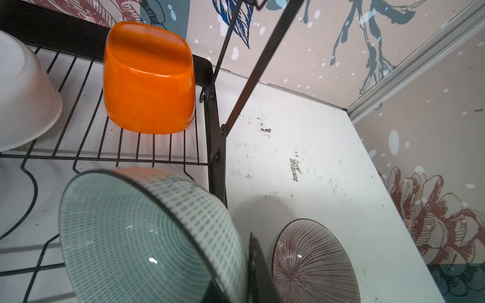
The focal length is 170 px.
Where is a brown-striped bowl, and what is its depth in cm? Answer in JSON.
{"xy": [312, 262], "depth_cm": 22.5}
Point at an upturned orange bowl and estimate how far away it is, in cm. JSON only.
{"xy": [148, 78], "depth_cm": 16.7}
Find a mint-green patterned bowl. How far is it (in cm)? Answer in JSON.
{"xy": [136, 236], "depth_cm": 11.5}
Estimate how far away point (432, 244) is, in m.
0.398
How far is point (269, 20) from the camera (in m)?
0.367
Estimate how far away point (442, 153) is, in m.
0.398
